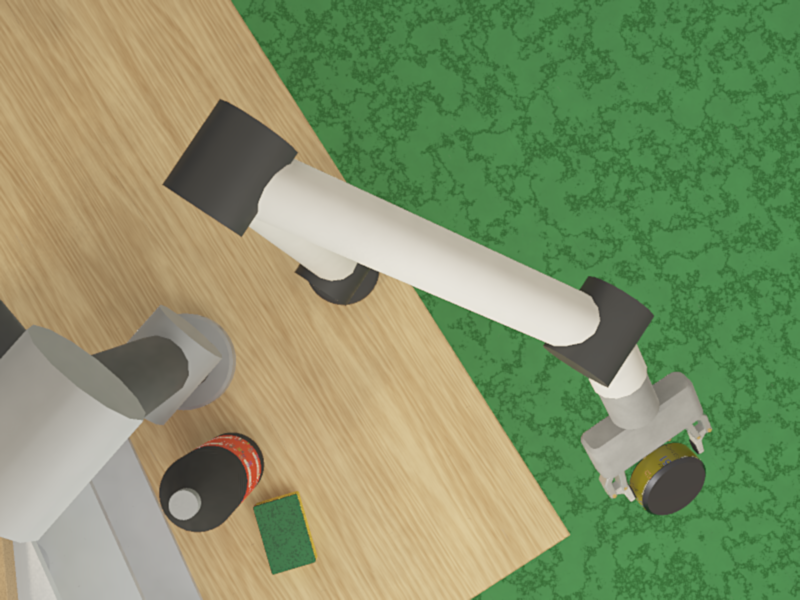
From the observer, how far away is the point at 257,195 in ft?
2.485

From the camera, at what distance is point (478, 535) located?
1309mm

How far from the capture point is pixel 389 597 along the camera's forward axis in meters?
1.305

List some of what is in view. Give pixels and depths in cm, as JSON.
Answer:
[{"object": "can", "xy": [668, 479], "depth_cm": 108.1}]

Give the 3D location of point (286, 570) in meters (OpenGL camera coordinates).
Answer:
(-0.150, -0.358, -1.275)

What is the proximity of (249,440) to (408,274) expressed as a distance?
1.782 feet

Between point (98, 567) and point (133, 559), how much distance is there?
0.690 ft

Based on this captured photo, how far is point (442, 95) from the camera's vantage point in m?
2.269

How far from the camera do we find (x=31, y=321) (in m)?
1.312

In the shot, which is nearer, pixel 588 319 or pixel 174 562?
pixel 588 319

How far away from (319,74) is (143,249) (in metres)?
1.068

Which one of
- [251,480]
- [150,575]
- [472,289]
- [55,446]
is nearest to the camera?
[55,446]

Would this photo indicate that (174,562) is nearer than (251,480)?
No

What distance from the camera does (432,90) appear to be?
227.0 centimetres

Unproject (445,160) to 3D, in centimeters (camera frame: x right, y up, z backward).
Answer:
(10.7, 32.8, -226.4)

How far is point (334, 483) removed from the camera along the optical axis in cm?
131.0

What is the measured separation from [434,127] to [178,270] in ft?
3.566

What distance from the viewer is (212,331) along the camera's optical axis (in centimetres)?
128.0
